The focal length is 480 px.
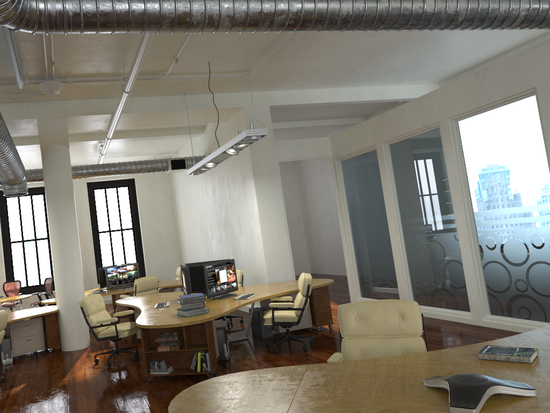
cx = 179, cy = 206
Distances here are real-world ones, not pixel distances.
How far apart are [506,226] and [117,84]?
608cm

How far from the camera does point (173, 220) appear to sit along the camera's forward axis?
15.9 m

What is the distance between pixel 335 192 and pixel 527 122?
13.5 feet

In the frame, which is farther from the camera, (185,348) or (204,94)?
(204,94)

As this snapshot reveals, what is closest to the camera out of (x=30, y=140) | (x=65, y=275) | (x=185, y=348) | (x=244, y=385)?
(x=244, y=385)

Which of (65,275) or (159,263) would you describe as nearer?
(65,275)

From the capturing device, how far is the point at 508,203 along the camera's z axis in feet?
20.1

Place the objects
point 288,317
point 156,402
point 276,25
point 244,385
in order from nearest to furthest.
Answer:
point 244,385 → point 276,25 → point 156,402 → point 288,317

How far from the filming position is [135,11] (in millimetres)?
3662

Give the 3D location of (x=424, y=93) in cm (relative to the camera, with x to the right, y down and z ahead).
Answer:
(536, -247, 1042)

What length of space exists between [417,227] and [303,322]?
242 centimetres

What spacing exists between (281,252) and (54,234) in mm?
4295

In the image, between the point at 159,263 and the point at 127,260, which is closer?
the point at 159,263

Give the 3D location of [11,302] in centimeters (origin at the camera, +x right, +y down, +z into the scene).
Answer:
(-491, 279, 1384)

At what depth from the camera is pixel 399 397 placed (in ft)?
8.02

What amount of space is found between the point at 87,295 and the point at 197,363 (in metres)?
5.26

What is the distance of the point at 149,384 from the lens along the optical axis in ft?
19.0

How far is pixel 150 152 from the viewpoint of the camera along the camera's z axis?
14391 millimetres

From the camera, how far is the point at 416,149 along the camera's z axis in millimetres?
7562

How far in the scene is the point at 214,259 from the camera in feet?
39.9

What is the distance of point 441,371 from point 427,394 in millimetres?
396

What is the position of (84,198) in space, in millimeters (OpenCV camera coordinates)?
(-3074, -267, 15286)

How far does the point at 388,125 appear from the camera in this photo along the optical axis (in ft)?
26.3
